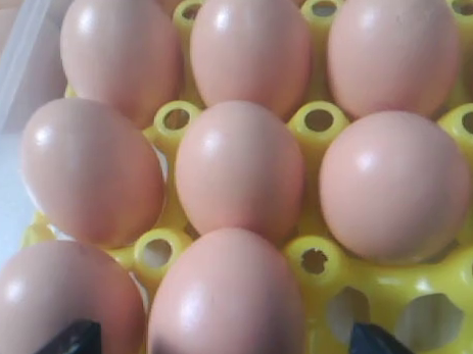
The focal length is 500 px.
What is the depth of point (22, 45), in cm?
18.3
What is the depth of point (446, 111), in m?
0.17
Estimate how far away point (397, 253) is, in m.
0.14
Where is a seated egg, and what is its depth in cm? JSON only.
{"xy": [227, 332], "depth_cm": 11.3}
